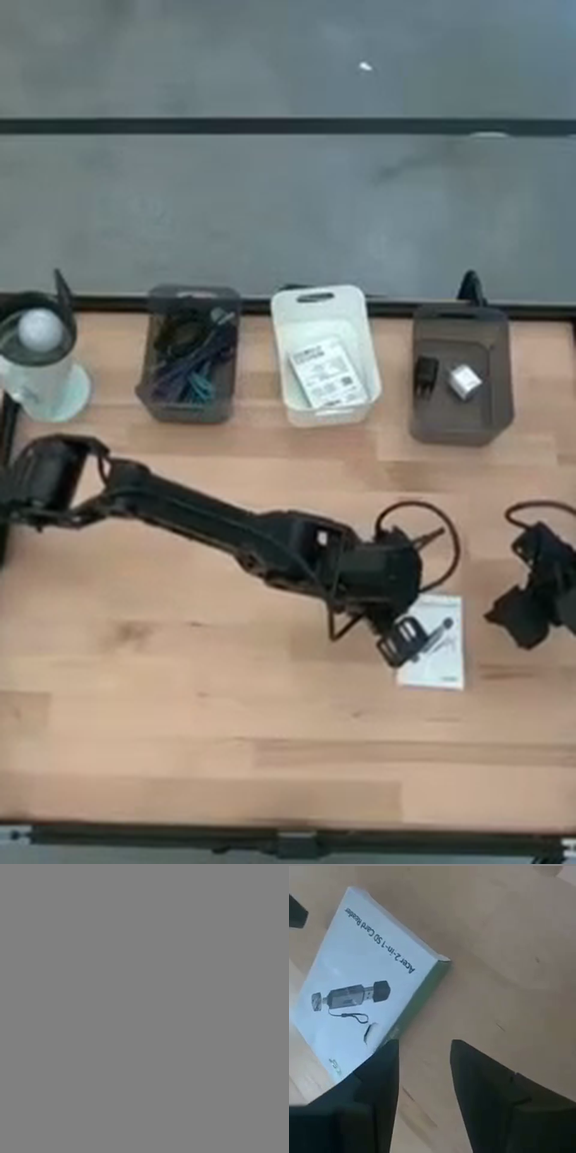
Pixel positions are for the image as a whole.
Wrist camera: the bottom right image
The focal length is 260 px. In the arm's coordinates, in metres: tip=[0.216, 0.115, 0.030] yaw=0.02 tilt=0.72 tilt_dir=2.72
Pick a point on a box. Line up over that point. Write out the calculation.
Box: at (364, 997)
Where the gripper would land: (468, 1039)
Offset right in the image ~ -0.064 m
Offset up in the image ~ 0.020 m
Image right, in the arm's axes = (cos(yaw), sin(yaw)) = (cos(0.02), sin(0.02)) = (1.000, 0.020)
Image up, in the arm's axes = (-sin(yaw), cos(yaw)) = (-0.020, 1.000)
Move = offset right * image right + offset up * image up = -0.064 * (1.000, 0.020) + 0.020 * (-0.020, 1.000) = (-0.064, 0.019) m
New position = tip + move = (0.216, 0.115) + (-0.064, 0.019) = (0.152, 0.134) m
Length of the move = sqrt((-0.064)**2 + 0.019**2) = 0.067 m
Lined up before the move (within 0.02 m)? 0.067 >= 0.02, so no
